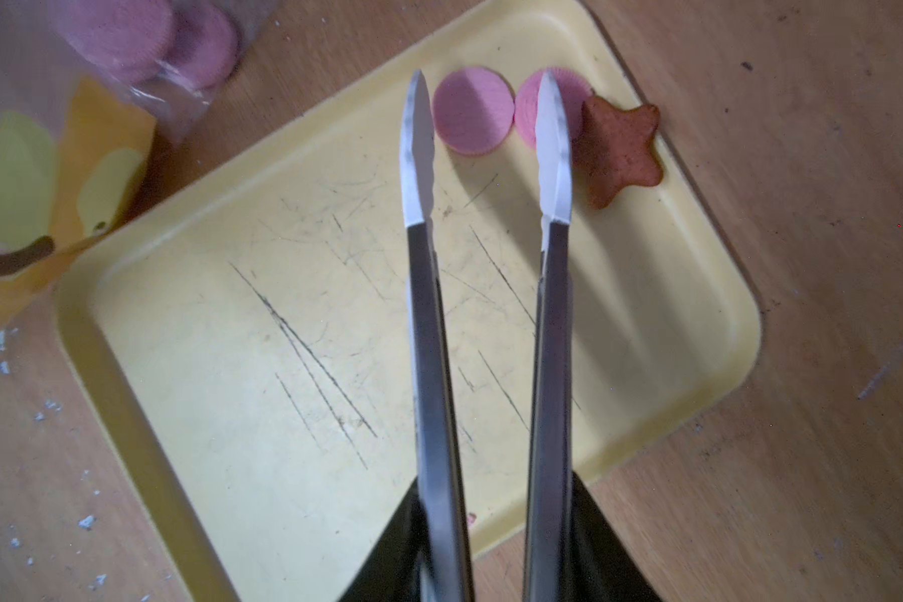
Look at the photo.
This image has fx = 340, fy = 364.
Query: Scanning the photo from the right edge inward, does the brown star-shaped cookie at (613, 153) show up later than the pink cookie at (473, 107)?
Result: no
Query: To carry something from the brown star-shaped cookie at (613, 153) over to the pink cookie at (473, 107), which direction in the camera image does the arm travel, right or left?
Result: left
